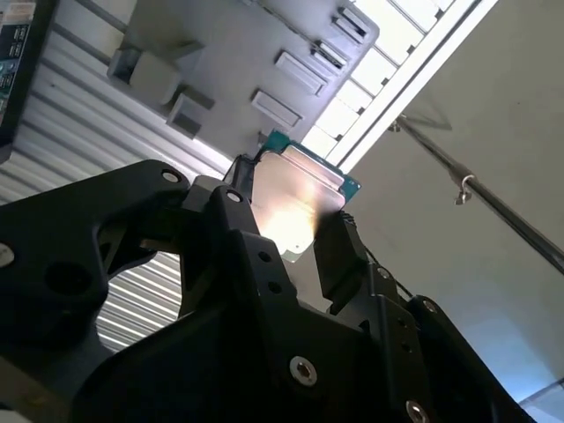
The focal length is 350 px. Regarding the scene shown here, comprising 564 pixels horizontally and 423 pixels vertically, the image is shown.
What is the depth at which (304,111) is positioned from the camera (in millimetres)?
396

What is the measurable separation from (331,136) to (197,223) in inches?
13.47

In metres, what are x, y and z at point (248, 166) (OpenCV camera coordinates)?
(-0.013, -0.018, 0.140)

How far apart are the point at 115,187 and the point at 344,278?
3.24 inches

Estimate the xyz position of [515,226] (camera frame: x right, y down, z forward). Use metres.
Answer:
(0.294, 0.020, 0.435)

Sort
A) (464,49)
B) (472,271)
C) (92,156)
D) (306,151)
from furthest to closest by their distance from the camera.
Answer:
(472,271), (464,49), (92,156), (306,151)

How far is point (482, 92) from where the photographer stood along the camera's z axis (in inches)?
47.19

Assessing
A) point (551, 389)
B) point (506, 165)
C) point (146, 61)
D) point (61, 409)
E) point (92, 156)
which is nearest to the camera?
point (61, 409)

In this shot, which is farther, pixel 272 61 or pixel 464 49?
pixel 464 49

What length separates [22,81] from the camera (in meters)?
0.363

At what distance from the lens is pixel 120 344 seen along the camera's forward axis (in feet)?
1.975

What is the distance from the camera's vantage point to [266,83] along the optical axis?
38.0 cm

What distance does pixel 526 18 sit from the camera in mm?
1087

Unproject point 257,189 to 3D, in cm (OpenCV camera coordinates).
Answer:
(-1.0, -0.9, 14.5)

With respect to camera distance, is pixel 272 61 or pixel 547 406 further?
pixel 547 406

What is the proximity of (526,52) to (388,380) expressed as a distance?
1438 mm

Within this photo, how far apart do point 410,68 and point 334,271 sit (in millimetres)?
330

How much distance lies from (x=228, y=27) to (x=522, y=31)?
3.882 ft

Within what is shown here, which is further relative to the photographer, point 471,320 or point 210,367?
point 471,320

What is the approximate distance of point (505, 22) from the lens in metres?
1.091

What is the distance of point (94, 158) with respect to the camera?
0.429m

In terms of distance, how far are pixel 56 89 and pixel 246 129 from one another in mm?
215

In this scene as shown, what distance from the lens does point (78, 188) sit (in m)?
0.082
